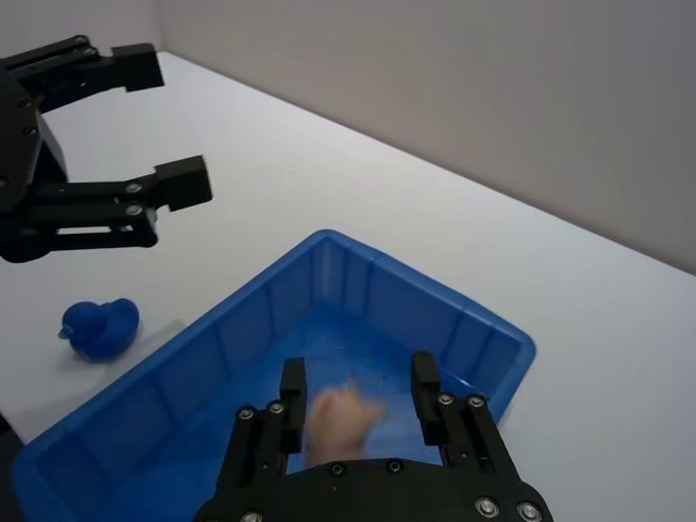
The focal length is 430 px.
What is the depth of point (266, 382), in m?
0.31
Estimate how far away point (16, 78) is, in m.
0.17
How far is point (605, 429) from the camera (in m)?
0.30
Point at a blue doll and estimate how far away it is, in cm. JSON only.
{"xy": [101, 327], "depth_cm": 30.7}
